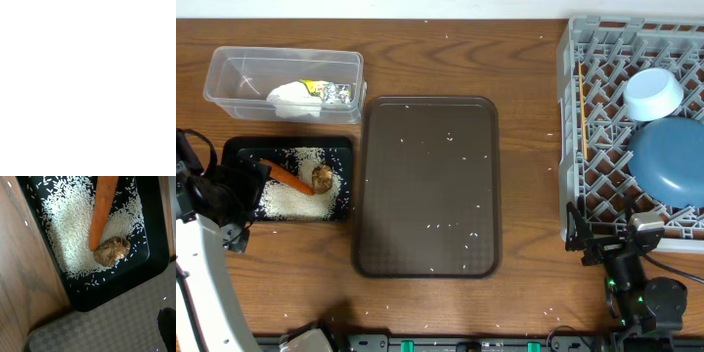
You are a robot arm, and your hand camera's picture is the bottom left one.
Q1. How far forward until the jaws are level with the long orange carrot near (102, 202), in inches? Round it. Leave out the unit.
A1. 7

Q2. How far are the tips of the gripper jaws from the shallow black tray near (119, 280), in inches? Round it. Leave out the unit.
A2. 9

